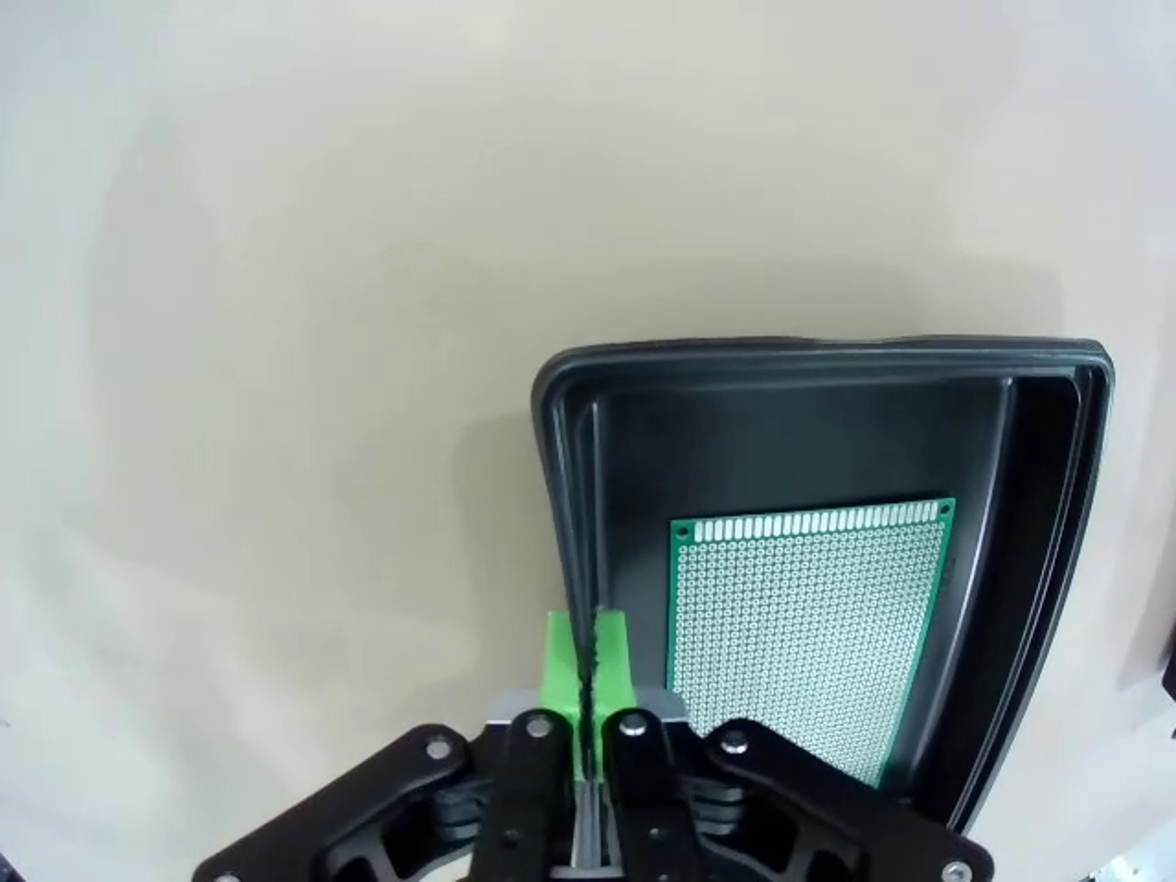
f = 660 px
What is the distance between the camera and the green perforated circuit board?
roughly 173 mm
